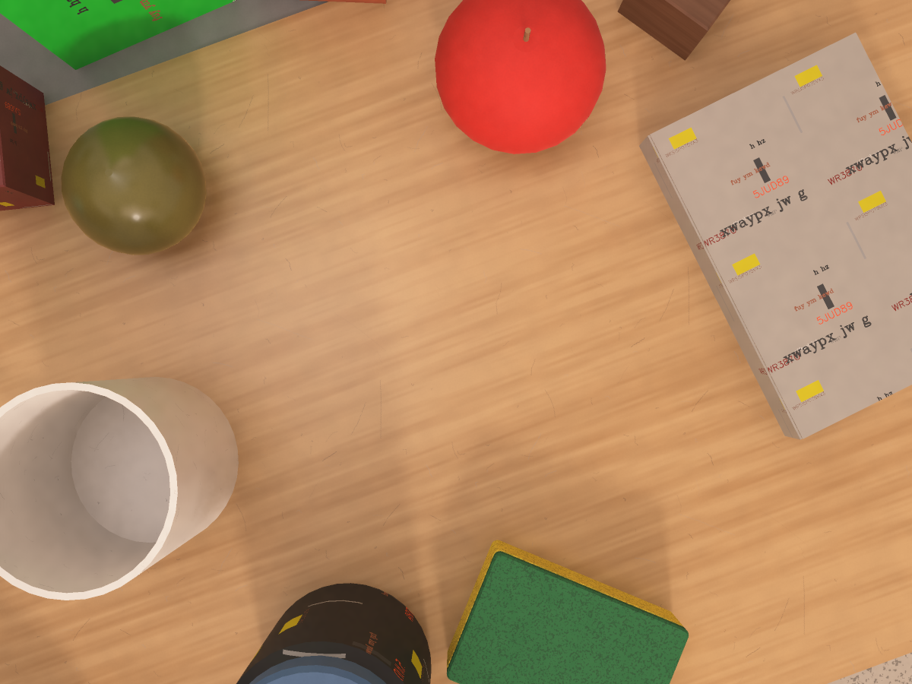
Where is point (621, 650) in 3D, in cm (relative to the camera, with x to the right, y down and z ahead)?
(8.0, 15.0, 42.7)

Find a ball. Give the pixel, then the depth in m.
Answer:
(134, 185), 0.400 m

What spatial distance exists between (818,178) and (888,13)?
0.346 feet

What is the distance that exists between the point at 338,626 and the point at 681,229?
10.34 inches

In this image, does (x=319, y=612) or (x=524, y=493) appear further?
(x=524, y=493)

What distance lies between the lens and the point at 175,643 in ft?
1.510

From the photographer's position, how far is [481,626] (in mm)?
428

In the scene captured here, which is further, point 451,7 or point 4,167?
point 451,7

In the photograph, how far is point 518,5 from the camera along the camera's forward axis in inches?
15.41

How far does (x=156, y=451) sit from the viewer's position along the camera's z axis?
458mm

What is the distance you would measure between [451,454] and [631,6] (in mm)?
249

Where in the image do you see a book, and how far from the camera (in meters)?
(802, 230), 0.442 meters

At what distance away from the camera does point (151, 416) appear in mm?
365

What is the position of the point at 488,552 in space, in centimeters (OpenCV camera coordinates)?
(1.7, 11.0, 45.9)

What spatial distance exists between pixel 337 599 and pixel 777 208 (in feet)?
0.956

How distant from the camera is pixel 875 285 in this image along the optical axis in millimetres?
442

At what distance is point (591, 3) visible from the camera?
466mm

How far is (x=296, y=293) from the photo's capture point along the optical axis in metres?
0.463
